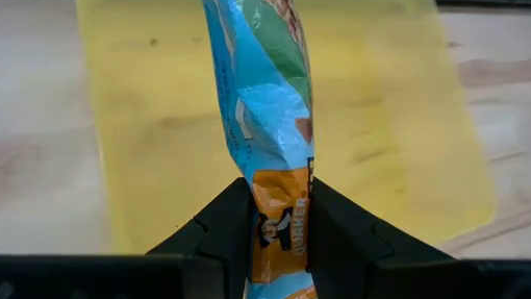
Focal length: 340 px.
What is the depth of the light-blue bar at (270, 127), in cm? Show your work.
Actual span ≈ 2.4 cm
Edges: (225, 134), (312, 121)
Span in pixels = √((312 − 225)² + (134 − 121)²) = 88 px
Depth = focal length × actual span / span in pixels = 340 × 2.4 / 88 = 9.3 cm
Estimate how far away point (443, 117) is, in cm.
26.5
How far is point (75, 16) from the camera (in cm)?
22.5
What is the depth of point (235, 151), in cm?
9.2
